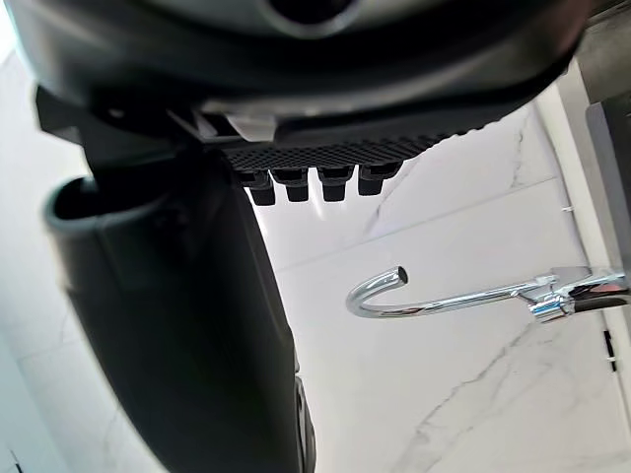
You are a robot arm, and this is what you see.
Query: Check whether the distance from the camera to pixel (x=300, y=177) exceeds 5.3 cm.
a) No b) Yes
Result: b
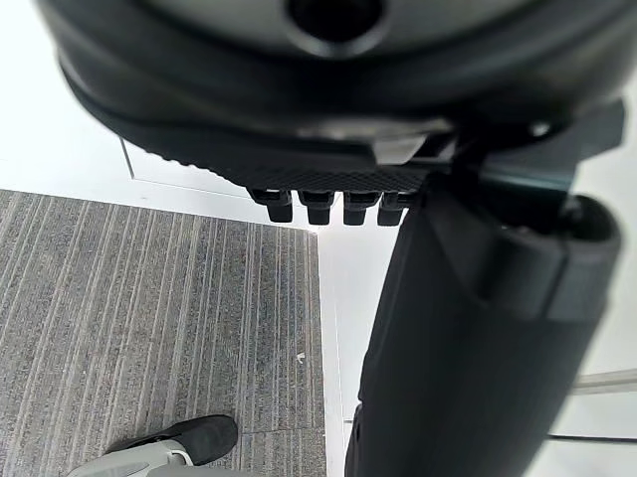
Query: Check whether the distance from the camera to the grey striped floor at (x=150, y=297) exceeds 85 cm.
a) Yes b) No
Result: b
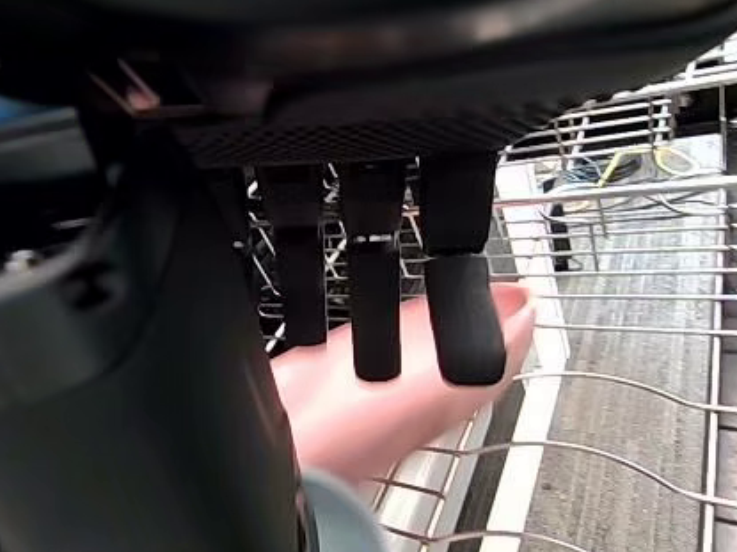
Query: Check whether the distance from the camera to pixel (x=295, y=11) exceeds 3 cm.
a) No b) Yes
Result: b
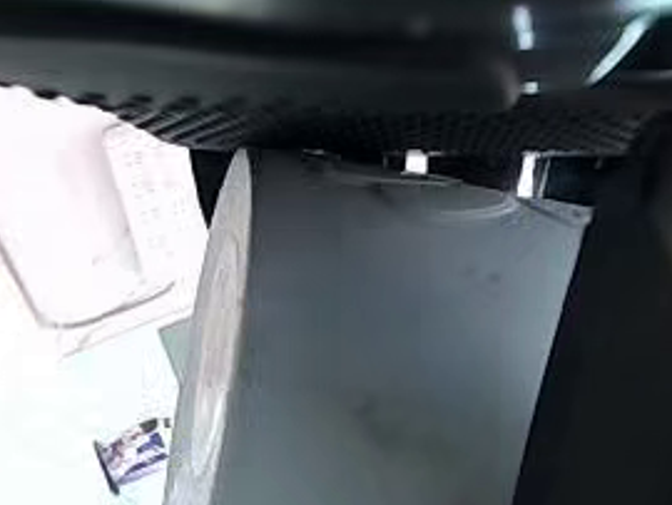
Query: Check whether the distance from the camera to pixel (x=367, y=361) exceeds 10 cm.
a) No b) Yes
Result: a
